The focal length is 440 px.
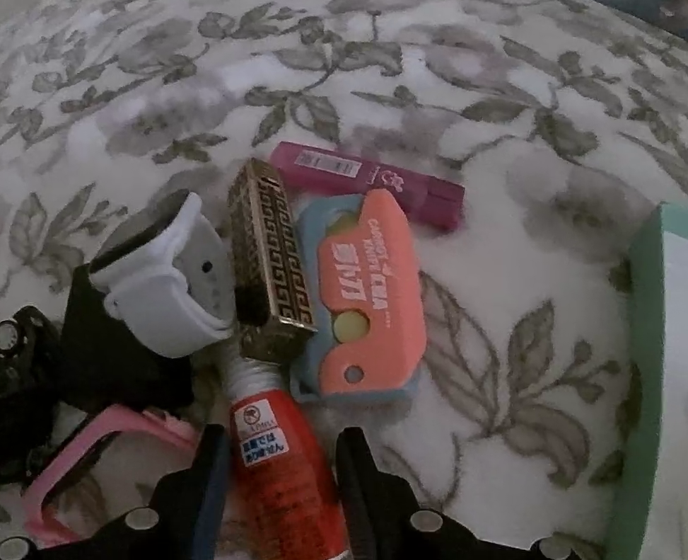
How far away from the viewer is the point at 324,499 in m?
0.106

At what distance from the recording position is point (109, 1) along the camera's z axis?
13.10 inches

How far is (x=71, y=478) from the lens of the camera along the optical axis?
12.3 centimetres

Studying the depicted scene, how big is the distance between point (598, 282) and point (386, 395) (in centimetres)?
9.9

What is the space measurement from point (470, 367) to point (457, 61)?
17.0 centimetres

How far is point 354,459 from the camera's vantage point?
100 millimetres

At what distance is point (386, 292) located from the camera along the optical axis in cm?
13.1

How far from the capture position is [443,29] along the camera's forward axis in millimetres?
236

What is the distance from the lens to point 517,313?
14.7cm

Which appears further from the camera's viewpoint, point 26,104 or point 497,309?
point 26,104

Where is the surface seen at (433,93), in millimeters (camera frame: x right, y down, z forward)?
(47, -93, 203)

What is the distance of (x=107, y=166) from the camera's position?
19.9 centimetres

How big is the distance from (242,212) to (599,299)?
0.449 ft

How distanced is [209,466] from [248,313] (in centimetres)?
4.9

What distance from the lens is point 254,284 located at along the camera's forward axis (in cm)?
12.8

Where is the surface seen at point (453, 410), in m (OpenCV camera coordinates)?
(0.036, 0.041, 0.132)

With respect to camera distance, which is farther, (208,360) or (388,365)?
(208,360)

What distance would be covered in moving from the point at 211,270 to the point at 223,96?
0.129 metres

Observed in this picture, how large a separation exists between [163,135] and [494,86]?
174 millimetres

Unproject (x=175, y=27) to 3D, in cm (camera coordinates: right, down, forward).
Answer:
(-11.7, -19.5, 27.1)

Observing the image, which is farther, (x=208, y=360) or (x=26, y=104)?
(x=26, y=104)

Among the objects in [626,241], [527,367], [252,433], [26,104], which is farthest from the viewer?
[26,104]

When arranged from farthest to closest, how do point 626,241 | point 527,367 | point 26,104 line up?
point 26,104
point 626,241
point 527,367
